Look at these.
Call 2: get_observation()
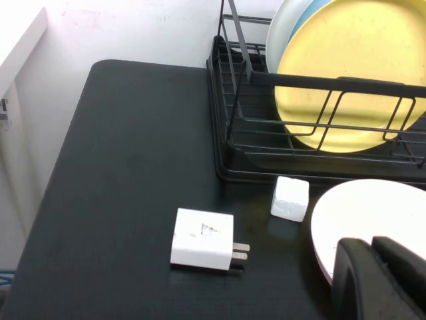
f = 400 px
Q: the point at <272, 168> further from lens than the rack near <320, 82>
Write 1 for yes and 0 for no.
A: 1
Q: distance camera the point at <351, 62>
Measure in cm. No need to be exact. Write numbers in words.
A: forty-six centimetres
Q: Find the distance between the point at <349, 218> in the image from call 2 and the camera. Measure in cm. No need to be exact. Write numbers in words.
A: forty-two centimetres
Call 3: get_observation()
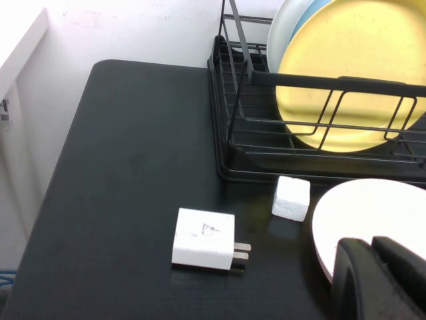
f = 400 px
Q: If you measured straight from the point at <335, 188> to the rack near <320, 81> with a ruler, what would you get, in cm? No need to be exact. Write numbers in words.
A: eleven centimetres
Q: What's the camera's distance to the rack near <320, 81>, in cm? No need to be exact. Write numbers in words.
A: thirty-nine centimetres
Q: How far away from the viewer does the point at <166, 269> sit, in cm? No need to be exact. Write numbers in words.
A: thirty-six centimetres
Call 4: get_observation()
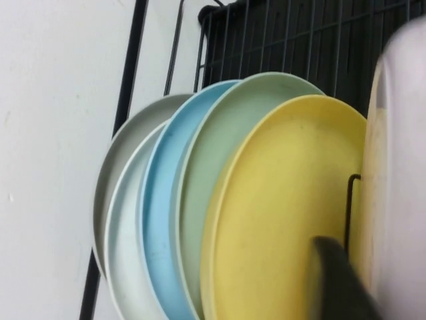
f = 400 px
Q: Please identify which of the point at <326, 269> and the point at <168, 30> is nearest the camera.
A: the point at <326, 269>
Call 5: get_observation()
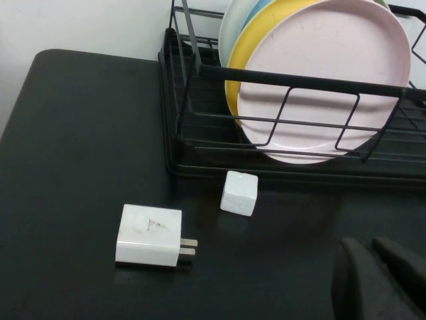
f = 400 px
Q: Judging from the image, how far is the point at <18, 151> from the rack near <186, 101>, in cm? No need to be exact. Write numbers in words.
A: nineteen centimetres
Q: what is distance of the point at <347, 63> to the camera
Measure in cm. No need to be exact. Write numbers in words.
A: forty-seven centimetres
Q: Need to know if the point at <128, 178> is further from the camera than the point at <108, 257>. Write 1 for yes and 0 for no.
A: 1
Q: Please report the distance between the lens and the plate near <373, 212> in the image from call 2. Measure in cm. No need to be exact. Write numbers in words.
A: forty-four centimetres
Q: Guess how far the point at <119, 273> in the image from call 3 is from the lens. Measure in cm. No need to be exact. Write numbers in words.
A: thirty-five centimetres
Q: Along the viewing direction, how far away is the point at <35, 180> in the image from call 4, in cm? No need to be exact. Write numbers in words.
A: thirty-five centimetres
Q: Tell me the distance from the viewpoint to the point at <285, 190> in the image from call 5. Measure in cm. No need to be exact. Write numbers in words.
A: forty-seven centimetres
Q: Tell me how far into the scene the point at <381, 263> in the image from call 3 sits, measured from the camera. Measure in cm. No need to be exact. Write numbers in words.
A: nine centimetres
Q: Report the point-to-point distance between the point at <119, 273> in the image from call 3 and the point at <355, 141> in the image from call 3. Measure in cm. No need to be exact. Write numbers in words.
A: thirty-two centimetres
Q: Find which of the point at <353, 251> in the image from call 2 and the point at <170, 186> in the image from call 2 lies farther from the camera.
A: the point at <170, 186> in the image from call 2
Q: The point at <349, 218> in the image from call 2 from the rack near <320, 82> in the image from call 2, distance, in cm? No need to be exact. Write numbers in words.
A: fourteen centimetres
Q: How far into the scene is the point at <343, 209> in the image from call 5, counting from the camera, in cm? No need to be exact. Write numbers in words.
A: forty-six centimetres
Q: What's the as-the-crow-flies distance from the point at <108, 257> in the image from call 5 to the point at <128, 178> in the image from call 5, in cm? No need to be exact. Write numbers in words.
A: eleven centimetres
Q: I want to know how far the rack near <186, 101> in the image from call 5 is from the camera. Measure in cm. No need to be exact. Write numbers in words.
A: forty-four centimetres
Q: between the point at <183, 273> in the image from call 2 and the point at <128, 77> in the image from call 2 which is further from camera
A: the point at <128, 77> in the image from call 2
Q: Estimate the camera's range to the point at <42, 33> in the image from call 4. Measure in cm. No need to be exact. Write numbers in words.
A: thirty-six centimetres
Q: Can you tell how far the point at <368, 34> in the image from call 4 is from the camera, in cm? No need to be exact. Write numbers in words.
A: thirty-nine centimetres
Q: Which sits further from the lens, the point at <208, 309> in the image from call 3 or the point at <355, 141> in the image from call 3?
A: the point at <355, 141> in the image from call 3
